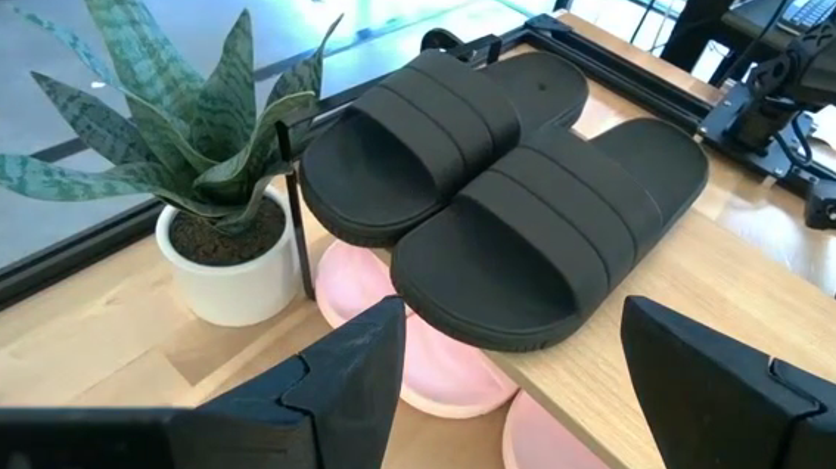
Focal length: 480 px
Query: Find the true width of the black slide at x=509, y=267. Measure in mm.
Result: Around 91 millimeters, I'd say.
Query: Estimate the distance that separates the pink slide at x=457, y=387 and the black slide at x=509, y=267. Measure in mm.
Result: I get 162 millimeters.
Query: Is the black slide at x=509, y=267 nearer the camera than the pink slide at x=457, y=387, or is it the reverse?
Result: That's the black slide.
